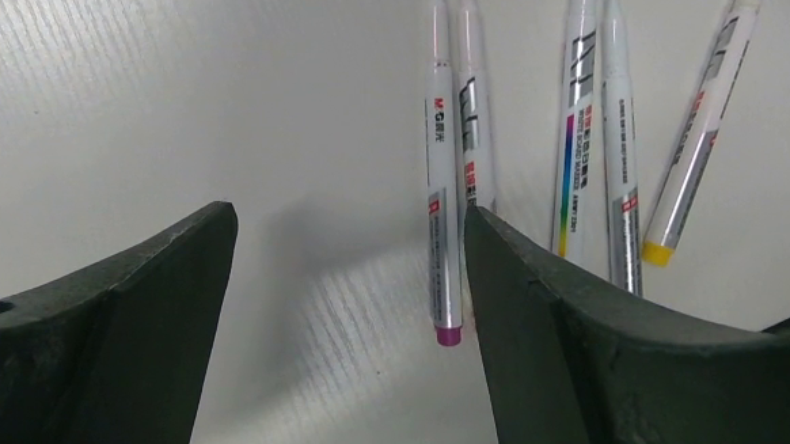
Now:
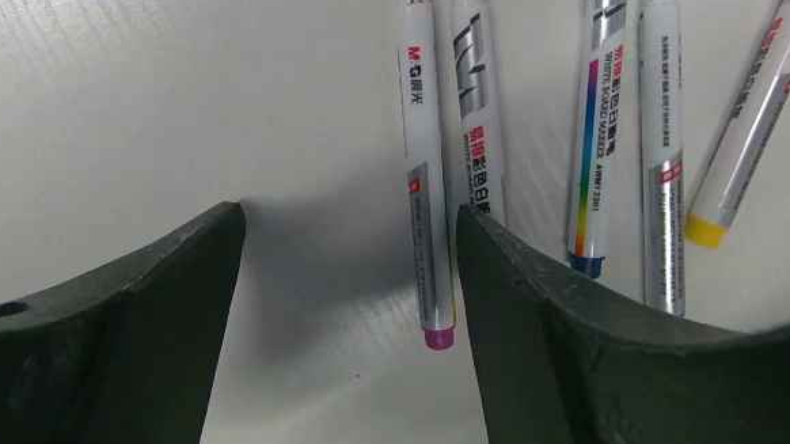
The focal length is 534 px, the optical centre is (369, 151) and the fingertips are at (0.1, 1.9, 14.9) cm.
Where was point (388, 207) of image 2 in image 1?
[408, 224]
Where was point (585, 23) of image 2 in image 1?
[563, 88]
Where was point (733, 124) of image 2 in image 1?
[674, 169]
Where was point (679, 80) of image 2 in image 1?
[633, 133]
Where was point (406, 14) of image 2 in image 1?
[433, 74]
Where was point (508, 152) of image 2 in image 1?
[499, 183]
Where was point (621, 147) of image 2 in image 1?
[591, 182]
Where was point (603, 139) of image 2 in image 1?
[578, 175]
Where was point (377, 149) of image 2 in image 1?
[401, 178]
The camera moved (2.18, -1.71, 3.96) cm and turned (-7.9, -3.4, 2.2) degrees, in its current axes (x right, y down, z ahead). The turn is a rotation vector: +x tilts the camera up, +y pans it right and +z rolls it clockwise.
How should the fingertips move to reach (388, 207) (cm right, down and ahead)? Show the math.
In image 1: (408, 224)
Lens distortion: small
With the camera's turn undone = (408, 224) rotated by (7.9, 3.4, -2.2) degrees = (441, 148)
Disparity in y = 148 − 207 = -59 px
Pixels from centre = 148 − 151 = -3 px
Depth = (focal length × move down − pixels from centre × move ahead) / disparity = (534 × (-1.71) − (-3) × 3.96) / (-59) = (-913.14 − (-11.88)) / (-59) = -901.26 / (-59) = 15.3 cm
Right of the camera = (x − centre x) × depth / focal length = (388 − 369) × 15.3 / 534 = 0.5 cm
Down from the camera = (y − centre y) × depth / focal length = (207 − 151) × 15.3 / 534 = 1.6 cm
From the fingertips = (right, down, depth) − fingertips = (0.5, 1.6, 15.3) − (0.1, 1.9, 14.9) = (0.4, -0.3, 0.4) cm
Between the fingers? yes
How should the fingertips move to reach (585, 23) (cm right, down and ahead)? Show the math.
In image 1: (563, 88)
Lens distortion: small
With the camera's turn undone = (563, 88) rotated by (7.9, 3.4, -2.2) degrees = (602, 1)
Disparity in y = 1 − 23 = -22 px
Pixels from centre = 1 − 151 = -150 px
Depth = (focal length × move down − pixels from centre × move ahead) / disparity = (534 × (-1.71) − (-150) × 3.96) / (-22) = (-913.14 − (-594)) / (-22) = -319.14 / (-22) = 14.5 cm
Right of the camera = (x − centre x) × depth / focal length = (585 − 369) × 14.5 / 534 = 5.9 cm
Down from the camera = (y − centre y) × depth / focal length = (23 − 151) × 14.5 / 534 = -3.5 cm
From the fingertips = (right, down, depth) − fingertips = (5.9, -3.5, 14.5) − (0.1, 1.9, 14.9) = (5.8, -5.4, -0.4) cm
Between the fingers? no
